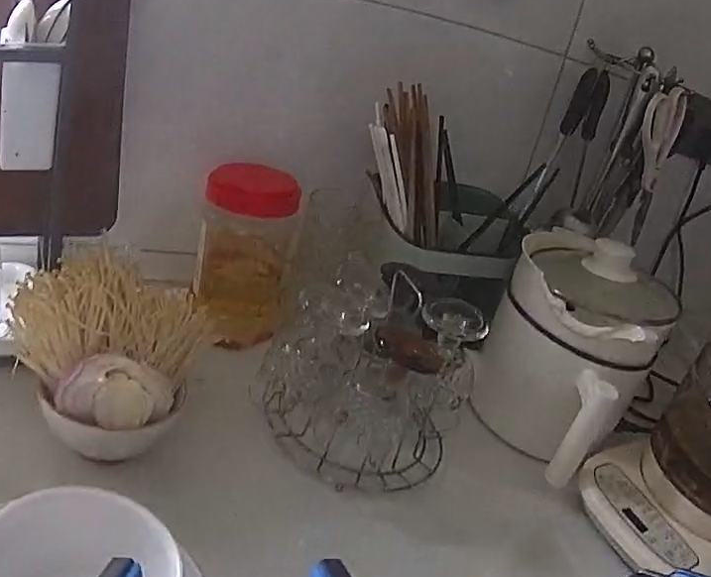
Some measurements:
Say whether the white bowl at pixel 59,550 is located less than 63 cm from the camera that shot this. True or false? true
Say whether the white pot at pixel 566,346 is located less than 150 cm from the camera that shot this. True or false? true
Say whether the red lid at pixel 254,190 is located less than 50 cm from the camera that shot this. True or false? false
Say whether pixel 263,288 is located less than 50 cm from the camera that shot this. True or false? false
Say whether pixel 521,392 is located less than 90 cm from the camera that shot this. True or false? true
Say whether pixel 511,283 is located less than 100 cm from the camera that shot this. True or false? true
